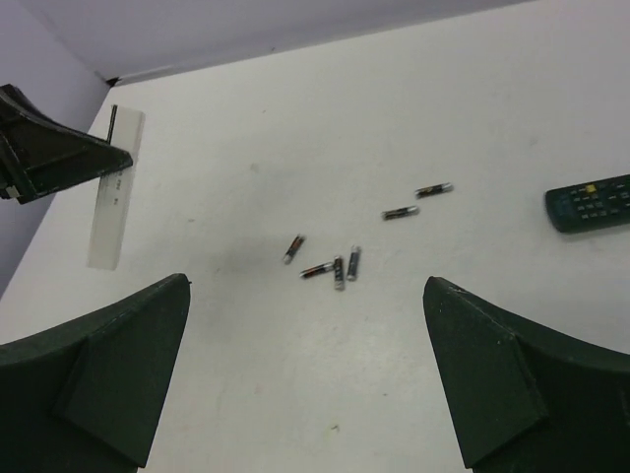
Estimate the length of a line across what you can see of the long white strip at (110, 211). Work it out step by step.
True span ≈ 14.7 cm
Edges: (100, 268), (130, 110)
Span in the image = √((130 - 100)² + (268 - 110)²) = 161 px
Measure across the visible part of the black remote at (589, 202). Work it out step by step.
True span ≈ 4.6 cm
Edges: (586, 183), (595, 229)
Span in the image = √((595 - 586)² + (229 - 183)²) = 47 px
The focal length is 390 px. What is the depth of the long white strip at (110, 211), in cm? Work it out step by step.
Depth = focal length · true span / span in the image = 390 · 14.7 / 161 = 35.6 cm
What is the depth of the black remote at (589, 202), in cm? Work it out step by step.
Depth = focal length · true span / span in the image = 390 · 4.6 / 47 = 38.2 cm
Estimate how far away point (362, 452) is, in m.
0.372
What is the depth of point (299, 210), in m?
0.529
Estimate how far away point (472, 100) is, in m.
0.501
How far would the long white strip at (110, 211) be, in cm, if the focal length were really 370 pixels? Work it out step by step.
Depth = focal length · true span / span in the image = 370 · 14.7 / 161 = 33.8 cm
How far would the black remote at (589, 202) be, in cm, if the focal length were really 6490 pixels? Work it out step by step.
Depth = focal length · true span / span in the image = 6490 · 4.6 / 47 = 635.2 cm
